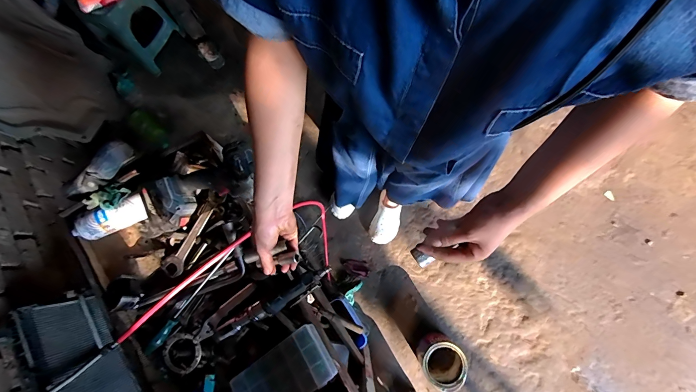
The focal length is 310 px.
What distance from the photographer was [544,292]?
1.340 meters

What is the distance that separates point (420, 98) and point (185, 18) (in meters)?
1.639

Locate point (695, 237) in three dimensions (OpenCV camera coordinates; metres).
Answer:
(1.496, 0.179, 1.357)

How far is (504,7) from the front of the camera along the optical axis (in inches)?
7.17

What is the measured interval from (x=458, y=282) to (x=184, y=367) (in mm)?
1147

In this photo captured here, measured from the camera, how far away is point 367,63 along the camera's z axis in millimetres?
273

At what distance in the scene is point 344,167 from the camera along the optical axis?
0.811 m

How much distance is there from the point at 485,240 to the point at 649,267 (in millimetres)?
1452

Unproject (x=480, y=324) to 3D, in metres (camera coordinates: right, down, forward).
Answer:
(0.549, 0.532, 1.305)

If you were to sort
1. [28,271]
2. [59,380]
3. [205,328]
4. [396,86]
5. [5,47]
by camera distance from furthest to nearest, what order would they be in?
1. [5,47]
2. [28,271]
3. [59,380]
4. [205,328]
5. [396,86]

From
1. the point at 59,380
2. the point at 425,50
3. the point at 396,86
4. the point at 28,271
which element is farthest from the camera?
the point at 28,271

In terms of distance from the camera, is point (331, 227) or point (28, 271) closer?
point (28, 271)

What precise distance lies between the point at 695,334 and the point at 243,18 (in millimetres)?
1931

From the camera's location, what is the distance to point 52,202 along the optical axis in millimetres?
1099

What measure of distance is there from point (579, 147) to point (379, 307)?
1.111m

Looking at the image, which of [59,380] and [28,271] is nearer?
[59,380]

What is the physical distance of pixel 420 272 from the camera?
1373mm

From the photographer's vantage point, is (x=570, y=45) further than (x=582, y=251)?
No

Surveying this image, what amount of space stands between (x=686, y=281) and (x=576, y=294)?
1.504 feet

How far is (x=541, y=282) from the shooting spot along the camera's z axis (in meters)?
1.355

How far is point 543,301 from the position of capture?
132.6 cm

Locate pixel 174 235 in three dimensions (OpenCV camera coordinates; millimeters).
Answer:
(-393, 88, 711)

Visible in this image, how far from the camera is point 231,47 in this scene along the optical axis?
1522mm
